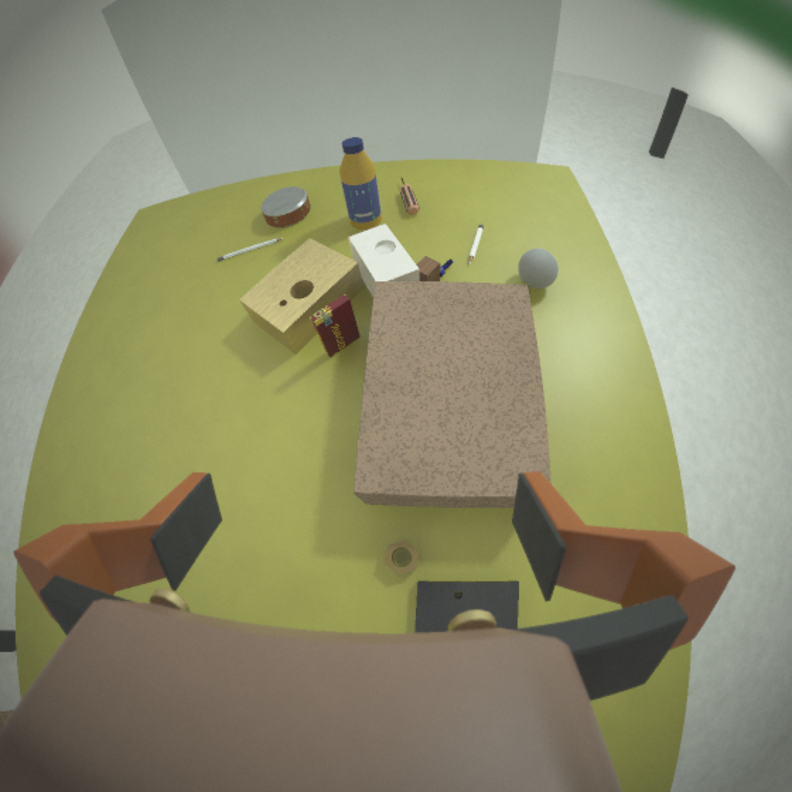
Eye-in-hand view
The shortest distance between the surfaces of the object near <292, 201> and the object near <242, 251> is 3 centimetres.
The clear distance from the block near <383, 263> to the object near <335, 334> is 4 centimetres.
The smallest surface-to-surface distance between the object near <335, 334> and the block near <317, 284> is 3 centimetres.
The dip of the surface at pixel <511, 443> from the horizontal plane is 0 deg.
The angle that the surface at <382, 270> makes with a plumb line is 90 deg.
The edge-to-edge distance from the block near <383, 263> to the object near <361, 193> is 7 centimetres.
